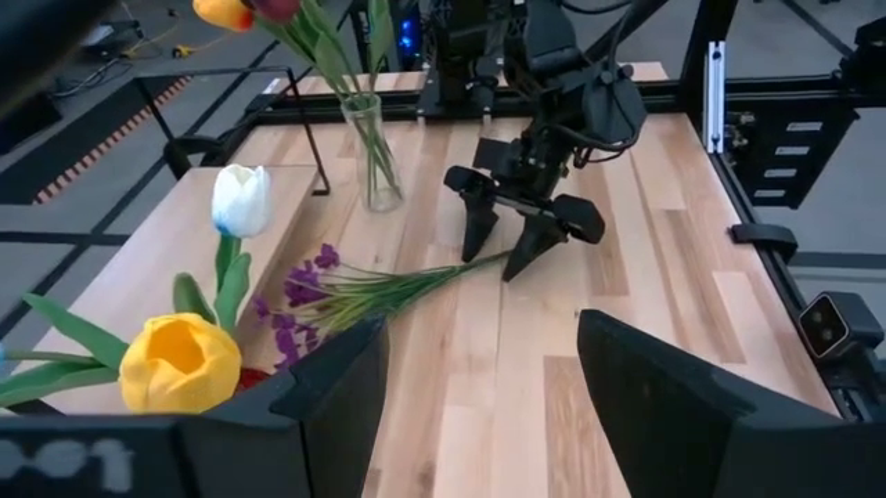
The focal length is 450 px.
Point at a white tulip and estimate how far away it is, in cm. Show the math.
Location: (241, 194)
Edge pixels: (241, 166), (241, 237)
Apparent span = 237 - 166 = 71 px
Actual span: about 4.3 cm
Distance from the camera = focal length * actual span / apparent span = 450 * 4.3 / 71 = 27.3 cm
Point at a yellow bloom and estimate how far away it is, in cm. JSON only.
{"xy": [180, 367], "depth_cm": 13.1}
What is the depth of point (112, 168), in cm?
230.1
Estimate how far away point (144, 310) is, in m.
0.447
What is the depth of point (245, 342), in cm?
46.4
